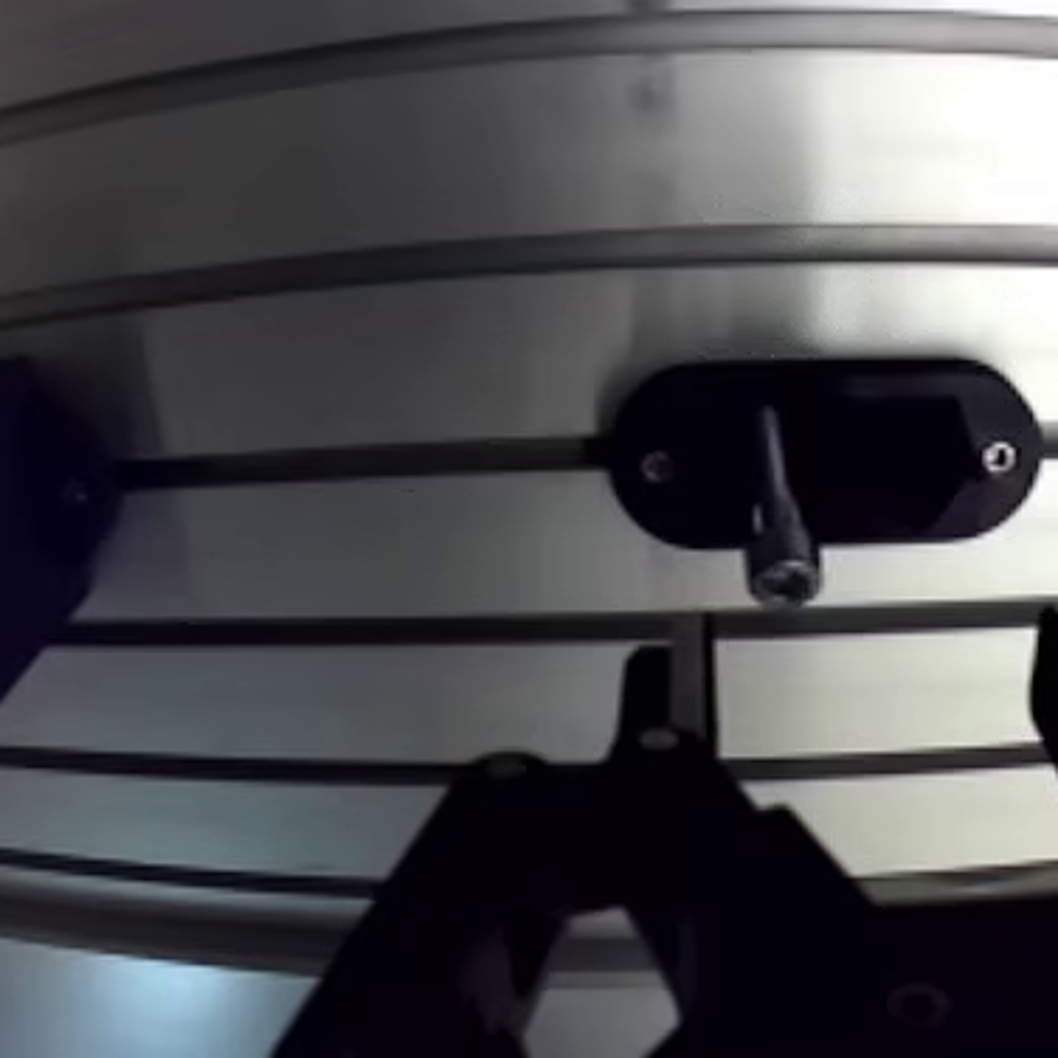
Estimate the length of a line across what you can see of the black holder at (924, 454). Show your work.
Actual size ≈ 10.3 cm
Edges: (612, 485), (1037, 473)
Size in the image = sqrt((1037 - 612)^2 + (485 - 473)^2) = 425 px
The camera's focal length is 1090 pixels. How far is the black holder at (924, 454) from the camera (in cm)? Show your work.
Depth = focal length * actual size / size in the image = 1090 * 10.3 / 425 = 26.4 cm
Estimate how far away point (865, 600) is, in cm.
28.3
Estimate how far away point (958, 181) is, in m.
0.232
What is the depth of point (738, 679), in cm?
29.4
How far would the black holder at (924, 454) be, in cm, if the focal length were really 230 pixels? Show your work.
Depth = focal length * actual size / size in the image = 230 * 10.3 / 425 = 5.6 cm
